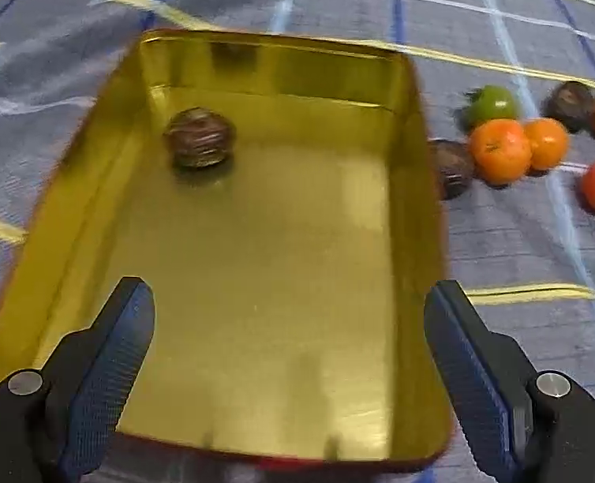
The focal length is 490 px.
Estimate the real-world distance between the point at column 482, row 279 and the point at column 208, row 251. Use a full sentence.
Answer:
The distance from the point at column 482, row 279 to the point at column 208, row 251 is 14.4cm.
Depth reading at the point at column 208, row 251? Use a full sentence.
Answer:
In camera coordinates, the point at column 208, row 251 has a depth of 24.8cm.
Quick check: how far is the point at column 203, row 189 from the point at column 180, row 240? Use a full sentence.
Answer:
The straight-line distance between the point at column 203, row 189 and the point at column 180, row 240 is 3.7cm.
